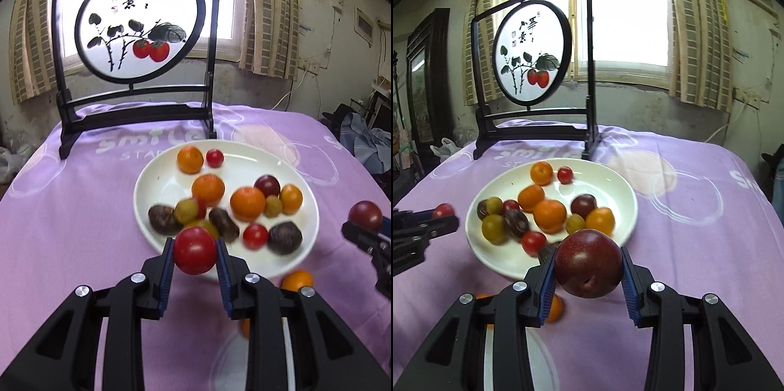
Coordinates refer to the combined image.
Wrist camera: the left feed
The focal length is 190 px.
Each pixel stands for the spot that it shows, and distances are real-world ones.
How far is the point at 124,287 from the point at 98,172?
275 millimetres

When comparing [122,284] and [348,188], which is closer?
[122,284]

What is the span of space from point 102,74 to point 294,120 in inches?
21.75

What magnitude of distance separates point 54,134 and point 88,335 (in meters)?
0.562

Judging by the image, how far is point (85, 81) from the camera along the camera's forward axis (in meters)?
0.752

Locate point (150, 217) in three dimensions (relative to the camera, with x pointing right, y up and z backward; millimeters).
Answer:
(-50, -24, -200)

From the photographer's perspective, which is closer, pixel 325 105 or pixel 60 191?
pixel 60 191

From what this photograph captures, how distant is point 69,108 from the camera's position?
1.067ft

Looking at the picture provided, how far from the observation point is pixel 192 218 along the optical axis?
0.630 ft

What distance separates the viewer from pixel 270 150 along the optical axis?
36.4 cm

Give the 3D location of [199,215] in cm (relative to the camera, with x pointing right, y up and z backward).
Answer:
(0.4, -2.2, -19.7)

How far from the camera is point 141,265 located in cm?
19.3

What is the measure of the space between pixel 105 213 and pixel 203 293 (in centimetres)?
16.8

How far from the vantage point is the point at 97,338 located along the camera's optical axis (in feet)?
0.175

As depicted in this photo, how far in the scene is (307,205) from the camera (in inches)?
9.29

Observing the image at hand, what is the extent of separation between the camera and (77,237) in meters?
0.207

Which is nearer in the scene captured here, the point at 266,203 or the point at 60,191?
the point at 266,203
